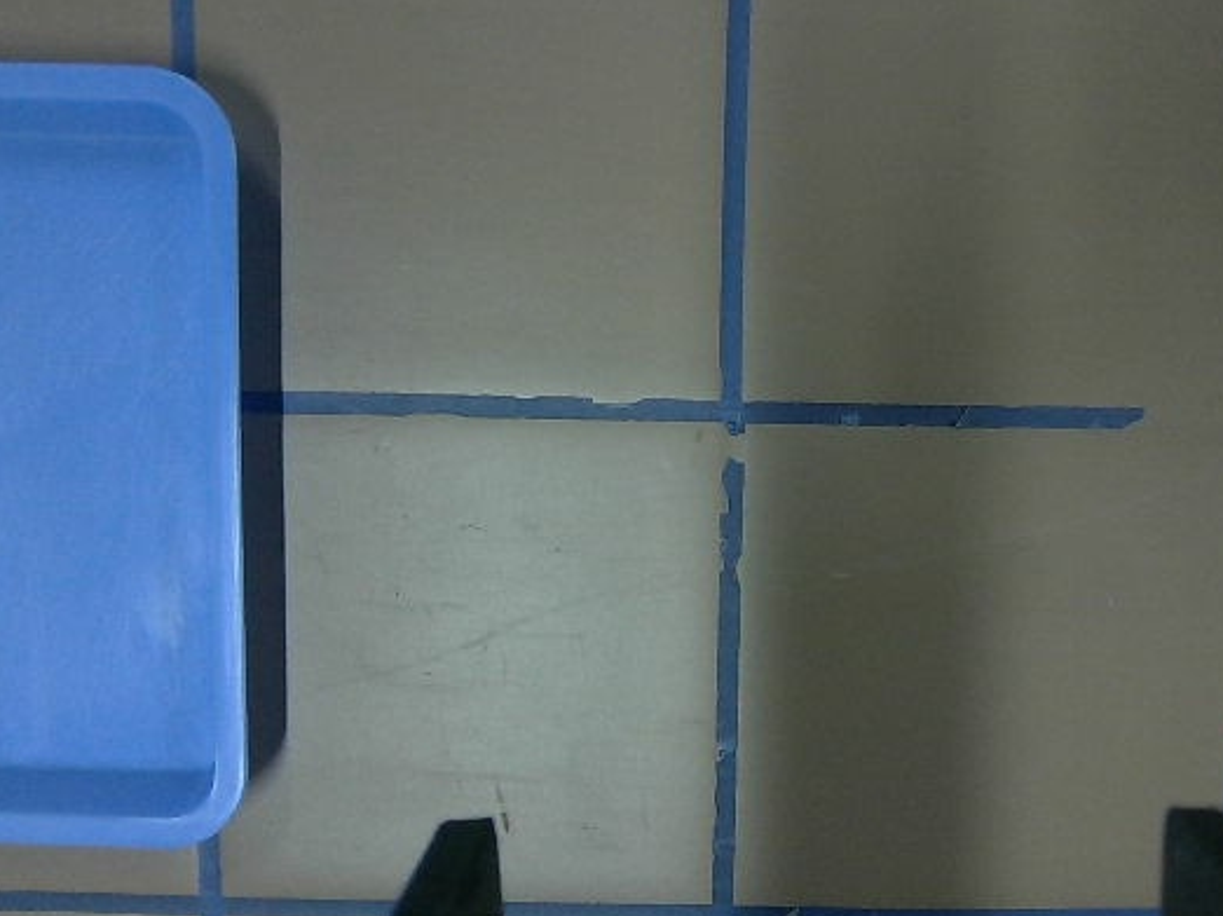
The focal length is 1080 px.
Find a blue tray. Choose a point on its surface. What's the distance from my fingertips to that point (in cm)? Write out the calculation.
Where the fingertips would meet: pixel (821, 835), depth ≈ 16.0 cm
Blue tray: pixel (101, 467), depth ≈ 48.2 cm
Ahead = object depth − fingertip depth = 48.2 − 16.0 = 32.2 cm
Right of the fingertips ≈ -29.7 cm
Down from the fingertips ≈ -4.7 cm
Total distance = √(ahead² + right² + down²) = √(32.2² + (-29.7)² + (-4.7)²) = 44.1 cm
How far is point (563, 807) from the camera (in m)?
0.504
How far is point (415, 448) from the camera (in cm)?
48.4
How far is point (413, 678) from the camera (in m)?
0.496
